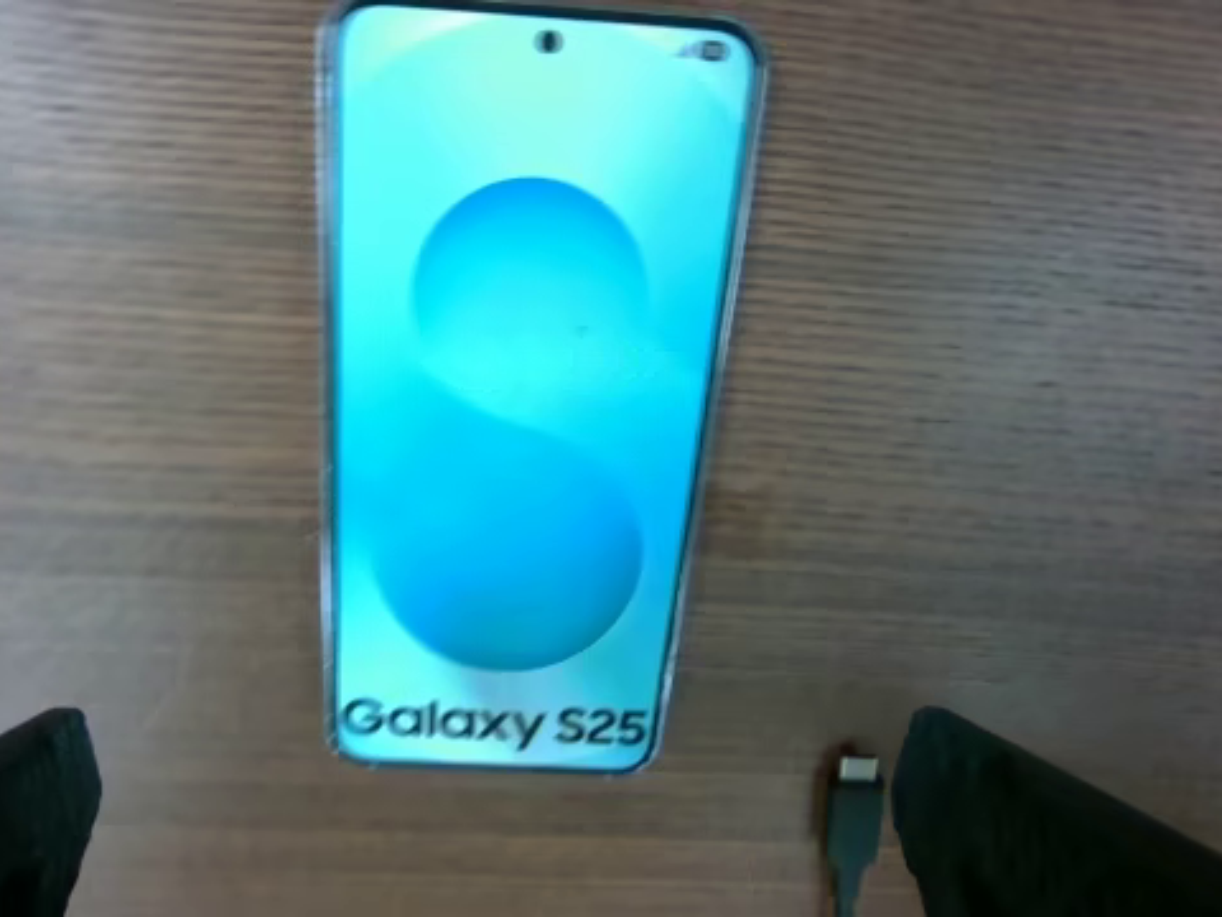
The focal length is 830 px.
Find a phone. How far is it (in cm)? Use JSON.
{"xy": [538, 128], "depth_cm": 13.9}
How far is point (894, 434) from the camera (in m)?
0.169
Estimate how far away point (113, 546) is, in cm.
16.8
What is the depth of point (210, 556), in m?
0.170
